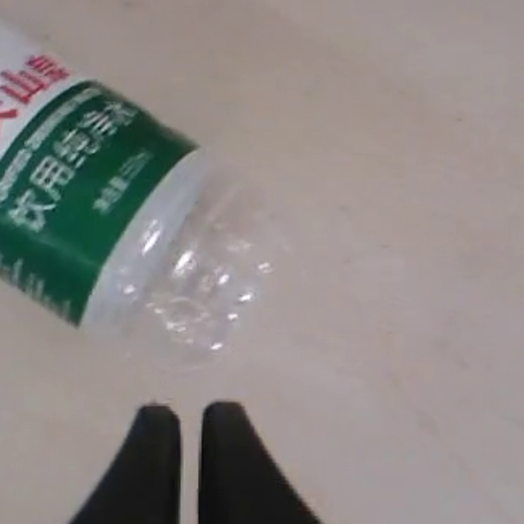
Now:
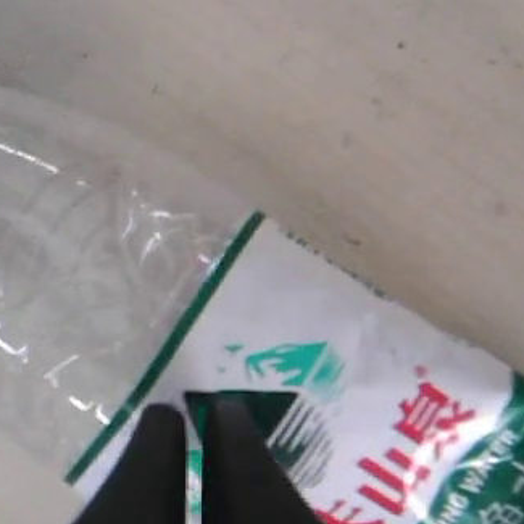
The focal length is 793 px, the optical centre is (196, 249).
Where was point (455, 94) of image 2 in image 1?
out of view
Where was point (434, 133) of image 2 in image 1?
out of view
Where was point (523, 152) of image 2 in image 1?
out of view
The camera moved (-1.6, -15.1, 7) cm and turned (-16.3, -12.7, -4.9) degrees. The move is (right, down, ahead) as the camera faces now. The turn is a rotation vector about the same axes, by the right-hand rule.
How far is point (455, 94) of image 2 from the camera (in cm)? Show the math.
Match in image 1: out of view, so can't triangulate
Depth by eye ~ 16.8 cm
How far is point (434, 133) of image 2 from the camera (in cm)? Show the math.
Match in image 1: out of view, so can't triangulate
Depth by eye ~ 17.0 cm
